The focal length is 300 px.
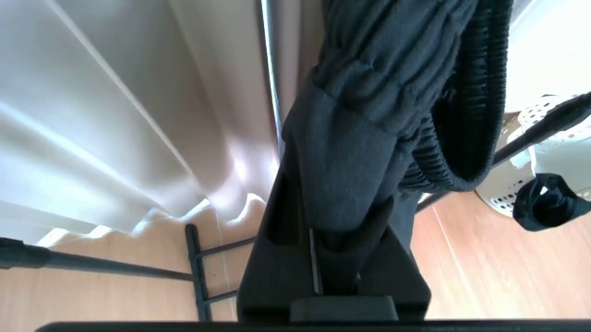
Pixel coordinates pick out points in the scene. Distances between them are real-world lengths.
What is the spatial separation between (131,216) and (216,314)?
1.510 ft

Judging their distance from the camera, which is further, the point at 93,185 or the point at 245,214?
the point at 245,214

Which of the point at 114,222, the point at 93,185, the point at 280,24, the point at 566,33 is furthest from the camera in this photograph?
the point at 114,222

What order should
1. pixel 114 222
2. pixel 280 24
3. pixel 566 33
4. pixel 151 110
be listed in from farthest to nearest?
pixel 114 222
pixel 566 33
pixel 151 110
pixel 280 24

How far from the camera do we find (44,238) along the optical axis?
1084 mm

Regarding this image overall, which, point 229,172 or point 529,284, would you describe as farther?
point 529,284

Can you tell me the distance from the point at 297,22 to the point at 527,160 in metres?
0.856

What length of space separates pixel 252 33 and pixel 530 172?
900 mm

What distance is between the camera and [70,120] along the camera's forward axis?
52.8 cm

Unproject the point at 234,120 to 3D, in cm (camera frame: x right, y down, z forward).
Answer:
(-12.9, -10.4, 66.6)

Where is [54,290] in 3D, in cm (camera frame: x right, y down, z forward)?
(-85.4, 44.4, 107.4)

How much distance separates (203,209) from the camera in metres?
1.180

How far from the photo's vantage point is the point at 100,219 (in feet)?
3.106

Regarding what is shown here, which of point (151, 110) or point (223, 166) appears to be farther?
point (223, 166)

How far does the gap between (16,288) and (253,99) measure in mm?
1196

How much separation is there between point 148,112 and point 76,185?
0.432 m

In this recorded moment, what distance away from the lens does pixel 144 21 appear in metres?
0.388

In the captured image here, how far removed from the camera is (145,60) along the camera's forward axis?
1.443ft

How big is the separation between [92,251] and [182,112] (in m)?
0.895

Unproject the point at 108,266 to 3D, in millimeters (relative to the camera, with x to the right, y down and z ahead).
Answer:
(-320, 173, 520)

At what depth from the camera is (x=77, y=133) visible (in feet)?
1.846

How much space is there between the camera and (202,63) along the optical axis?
506 millimetres

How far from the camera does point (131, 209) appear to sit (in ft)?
3.446
